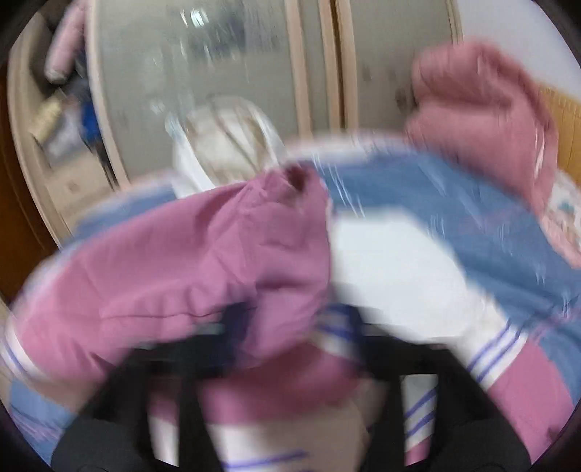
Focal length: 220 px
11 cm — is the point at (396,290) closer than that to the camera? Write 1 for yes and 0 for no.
0
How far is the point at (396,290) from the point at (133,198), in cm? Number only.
70
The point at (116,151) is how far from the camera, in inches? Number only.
25
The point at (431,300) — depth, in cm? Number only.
18
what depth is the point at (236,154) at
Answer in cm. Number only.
39
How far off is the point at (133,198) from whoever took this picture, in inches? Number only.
22
